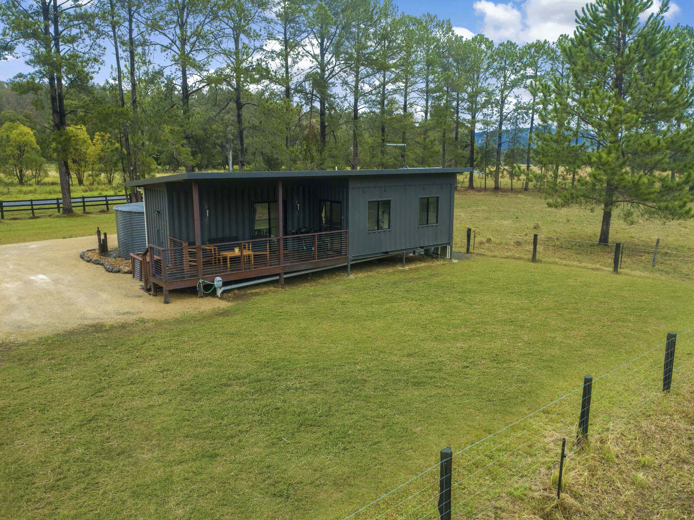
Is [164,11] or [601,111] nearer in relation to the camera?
[601,111]

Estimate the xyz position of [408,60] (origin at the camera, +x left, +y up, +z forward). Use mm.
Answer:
(-4288, 13873, 34875)

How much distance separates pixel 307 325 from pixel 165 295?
12.8ft

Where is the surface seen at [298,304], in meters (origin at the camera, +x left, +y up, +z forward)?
(1.18, -1.09, 12.26)

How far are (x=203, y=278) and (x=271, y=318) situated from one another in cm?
272

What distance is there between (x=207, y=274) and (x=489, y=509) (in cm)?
962

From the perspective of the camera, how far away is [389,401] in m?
7.22

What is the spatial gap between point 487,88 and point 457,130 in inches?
183

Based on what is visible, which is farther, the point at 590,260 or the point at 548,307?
the point at 590,260

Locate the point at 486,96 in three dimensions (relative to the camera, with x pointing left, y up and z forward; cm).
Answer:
(-1305, 1534, 4703)

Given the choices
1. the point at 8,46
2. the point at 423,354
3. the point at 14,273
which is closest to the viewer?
the point at 423,354

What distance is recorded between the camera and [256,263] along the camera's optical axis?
13953 millimetres

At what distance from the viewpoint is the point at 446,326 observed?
10.6m

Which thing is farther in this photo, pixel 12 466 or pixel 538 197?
pixel 538 197

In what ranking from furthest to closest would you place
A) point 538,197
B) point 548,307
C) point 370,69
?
1. point 538,197
2. point 370,69
3. point 548,307

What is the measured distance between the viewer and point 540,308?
474 inches

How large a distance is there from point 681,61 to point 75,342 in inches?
899

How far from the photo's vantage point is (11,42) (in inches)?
998

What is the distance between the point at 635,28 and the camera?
1984 centimetres

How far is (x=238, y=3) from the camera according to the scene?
28.4 meters

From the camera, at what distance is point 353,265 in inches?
682

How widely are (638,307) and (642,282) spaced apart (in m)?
3.28

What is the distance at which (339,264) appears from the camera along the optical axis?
50.3ft
